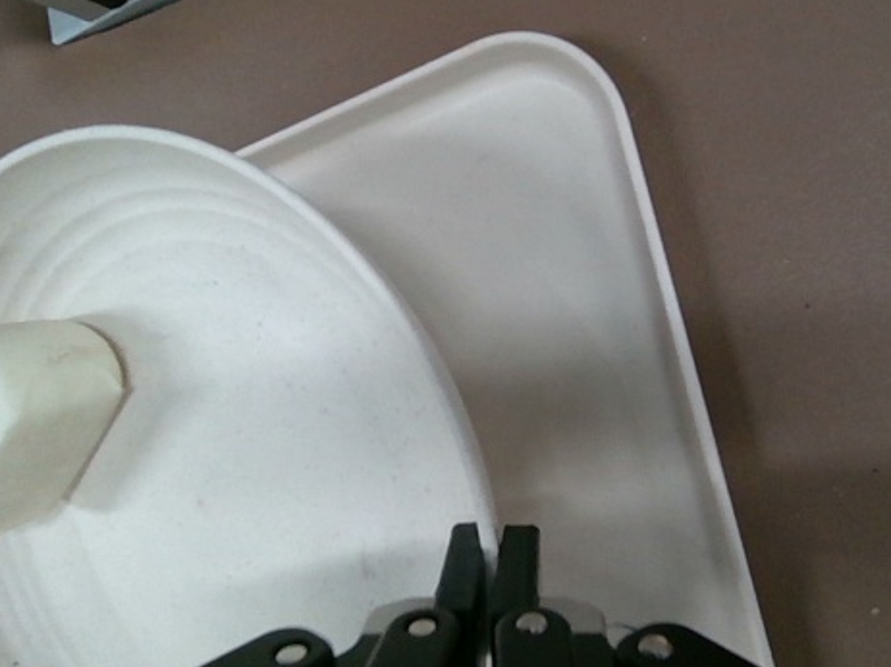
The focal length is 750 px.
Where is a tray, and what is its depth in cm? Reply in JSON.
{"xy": [540, 272], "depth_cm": 20.3}
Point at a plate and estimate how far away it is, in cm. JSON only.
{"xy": [213, 388], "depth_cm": 20.6}
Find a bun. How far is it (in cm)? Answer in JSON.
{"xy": [10, 426], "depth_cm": 19.6}
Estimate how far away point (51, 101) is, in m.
0.286
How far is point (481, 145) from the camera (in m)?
0.211
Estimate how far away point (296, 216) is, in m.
0.178
